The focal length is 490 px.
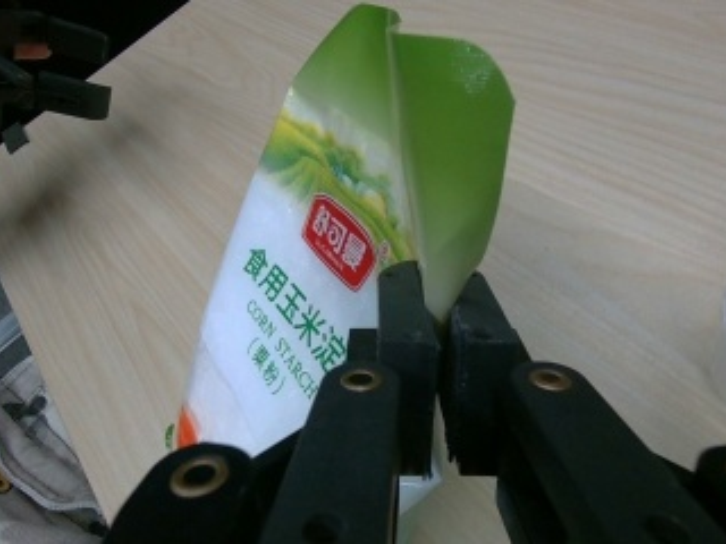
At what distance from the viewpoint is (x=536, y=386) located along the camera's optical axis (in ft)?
0.225

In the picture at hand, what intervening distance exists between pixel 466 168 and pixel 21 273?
39.0cm

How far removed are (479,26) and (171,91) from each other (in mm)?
269

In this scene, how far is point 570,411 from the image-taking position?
0.205ft

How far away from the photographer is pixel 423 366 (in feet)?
0.257

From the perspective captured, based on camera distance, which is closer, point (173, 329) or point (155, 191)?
point (173, 329)

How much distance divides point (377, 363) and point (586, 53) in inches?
12.13

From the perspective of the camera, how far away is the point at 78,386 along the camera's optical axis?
294 millimetres

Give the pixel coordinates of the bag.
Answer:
[341, 243]

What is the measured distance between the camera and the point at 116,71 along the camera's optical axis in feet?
1.628

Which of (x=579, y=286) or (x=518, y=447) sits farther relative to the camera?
(x=579, y=286)

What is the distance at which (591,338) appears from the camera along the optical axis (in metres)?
0.213

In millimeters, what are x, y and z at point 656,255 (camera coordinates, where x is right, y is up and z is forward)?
(137, 8, 222)

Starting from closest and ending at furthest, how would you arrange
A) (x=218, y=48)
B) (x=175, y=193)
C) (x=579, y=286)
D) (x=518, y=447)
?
(x=518, y=447) < (x=579, y=286) < (x=175, y=193) < (x=218, y=48)

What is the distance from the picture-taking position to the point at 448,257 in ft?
0.299

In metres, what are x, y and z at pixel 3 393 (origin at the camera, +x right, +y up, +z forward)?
(-0.244, -0.083, 0.341)

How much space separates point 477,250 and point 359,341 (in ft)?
0.091

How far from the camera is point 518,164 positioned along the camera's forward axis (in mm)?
276
